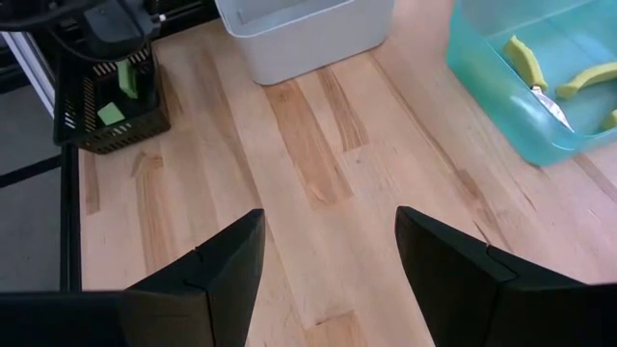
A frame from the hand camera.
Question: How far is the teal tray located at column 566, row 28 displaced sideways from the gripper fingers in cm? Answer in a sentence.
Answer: The horizontal offset in the image from the tool tip to the teal tray is 29.7 centimetres right.

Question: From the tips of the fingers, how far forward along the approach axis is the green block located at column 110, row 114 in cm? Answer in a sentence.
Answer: The gripper's remaining advance to be level with the green block located at column 110, row 114 is 27.4 centimetres.

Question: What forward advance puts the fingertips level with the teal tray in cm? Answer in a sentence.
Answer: Moving straight along its axis, the tool tip reaches the level of the teal tray after 31.0 centimetres.

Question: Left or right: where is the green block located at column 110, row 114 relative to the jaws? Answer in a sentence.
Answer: Aligning the TCP with the green block located at column 110, row 114 requires a shift to the left.

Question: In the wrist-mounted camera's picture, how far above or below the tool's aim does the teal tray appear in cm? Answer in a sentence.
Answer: Looking through the wrist camera, the vertical separation between the gripper's forward line and the teal tray is 8.5 centimetres up.

